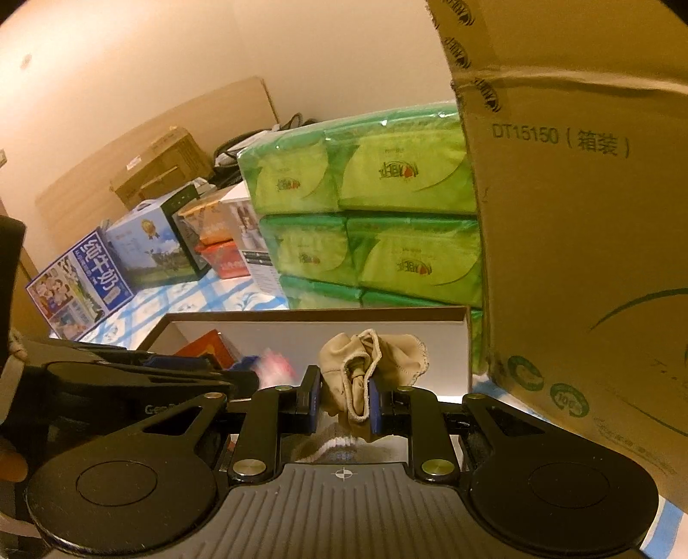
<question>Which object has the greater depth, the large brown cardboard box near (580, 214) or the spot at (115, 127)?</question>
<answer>the spot at (115, 127)</answer>
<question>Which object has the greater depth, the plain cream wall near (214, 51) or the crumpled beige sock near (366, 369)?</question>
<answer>the plain cream wall</answer>
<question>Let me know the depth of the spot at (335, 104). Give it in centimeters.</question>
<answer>~107.2 centimeters</answer>
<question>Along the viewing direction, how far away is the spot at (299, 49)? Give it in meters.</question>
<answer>~1.015 meters</answer>
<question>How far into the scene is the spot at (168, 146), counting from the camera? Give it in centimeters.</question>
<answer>~111.6 centimeters</answer>
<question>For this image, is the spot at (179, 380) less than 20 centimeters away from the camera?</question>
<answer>yes</answer>
